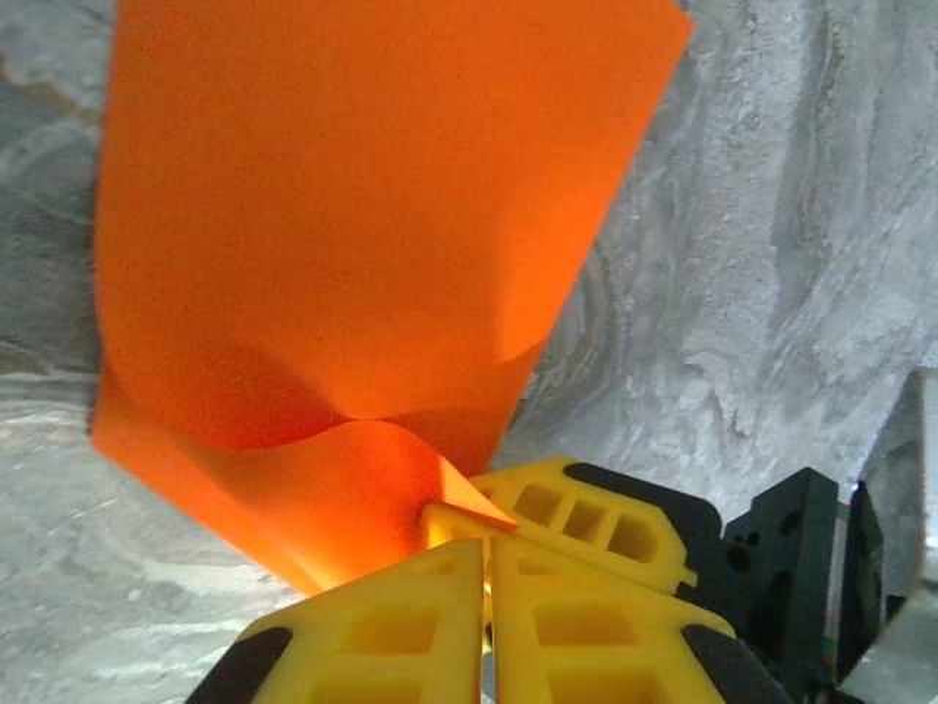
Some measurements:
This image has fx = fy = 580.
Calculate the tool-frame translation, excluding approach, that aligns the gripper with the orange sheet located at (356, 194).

Move the gripper 2.2 centimeters to the left and 5.3 centimeters up.

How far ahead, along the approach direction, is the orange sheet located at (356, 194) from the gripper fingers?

3.3 centimeters or so.

